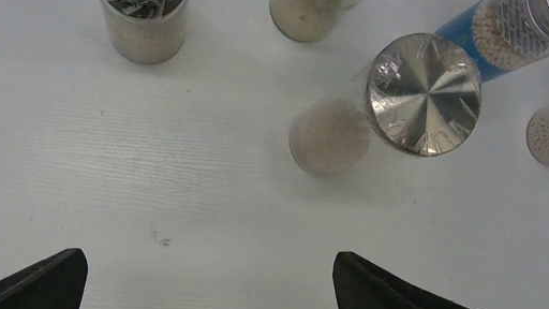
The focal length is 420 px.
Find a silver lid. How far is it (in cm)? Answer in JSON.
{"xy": [424, 93], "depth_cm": 22.2}
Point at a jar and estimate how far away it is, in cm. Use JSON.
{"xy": [521, 24], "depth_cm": 26.4}
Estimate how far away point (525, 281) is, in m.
0.400
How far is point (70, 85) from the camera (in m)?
0.342
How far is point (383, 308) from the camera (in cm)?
10.5
